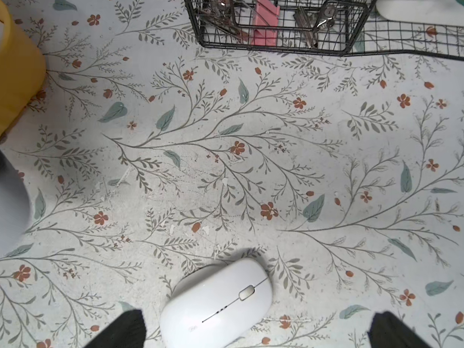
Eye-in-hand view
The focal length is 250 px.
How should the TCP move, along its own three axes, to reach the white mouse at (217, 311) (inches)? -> Left 1.6 in, then down 4.5 in, then forward 3.7 in
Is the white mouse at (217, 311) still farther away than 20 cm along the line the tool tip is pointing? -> No
